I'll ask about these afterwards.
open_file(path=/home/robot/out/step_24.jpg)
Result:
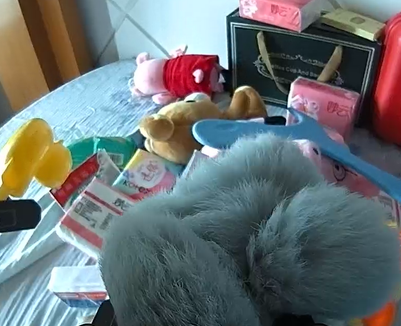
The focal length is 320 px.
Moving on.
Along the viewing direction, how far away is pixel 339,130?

Roughly 50.5 centimetres.

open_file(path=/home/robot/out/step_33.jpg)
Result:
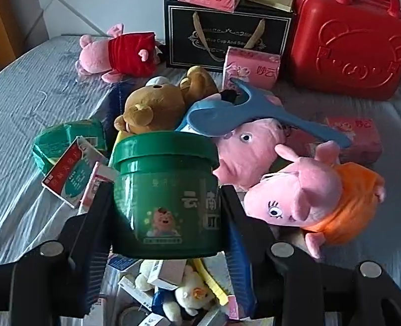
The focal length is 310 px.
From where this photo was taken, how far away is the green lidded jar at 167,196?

Maybe 10.3 centimetres.

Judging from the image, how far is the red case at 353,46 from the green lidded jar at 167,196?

Best guess: 61.0 centimetres.

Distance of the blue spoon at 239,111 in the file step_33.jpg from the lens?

42.8 centimetres or so.

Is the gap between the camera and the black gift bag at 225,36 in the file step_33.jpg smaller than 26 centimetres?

nope

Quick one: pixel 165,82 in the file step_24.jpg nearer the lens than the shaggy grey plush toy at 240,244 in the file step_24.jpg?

nope

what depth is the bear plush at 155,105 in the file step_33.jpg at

Roughly 47.0 centimetres from the viewpoint.

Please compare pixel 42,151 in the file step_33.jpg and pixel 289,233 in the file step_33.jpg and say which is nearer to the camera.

Pixel 289,233 in the file step_33.jpg is closer.

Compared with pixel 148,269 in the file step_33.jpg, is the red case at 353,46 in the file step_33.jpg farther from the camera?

yep

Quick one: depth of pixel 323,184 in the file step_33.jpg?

Depth: 32.2 centimetres.

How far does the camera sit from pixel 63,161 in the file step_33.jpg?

About 48.3 centimetres.

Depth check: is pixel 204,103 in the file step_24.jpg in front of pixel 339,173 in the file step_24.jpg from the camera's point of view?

nope

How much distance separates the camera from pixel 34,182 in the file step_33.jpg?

About 50.0 centimetres.

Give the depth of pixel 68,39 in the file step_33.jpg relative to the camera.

The camera is 75.9 centimetres from pixel 68,39 in the file step_33.jpg.

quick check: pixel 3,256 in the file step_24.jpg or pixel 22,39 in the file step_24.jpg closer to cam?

It's pixel 3,256 in the file step_24.jpg.

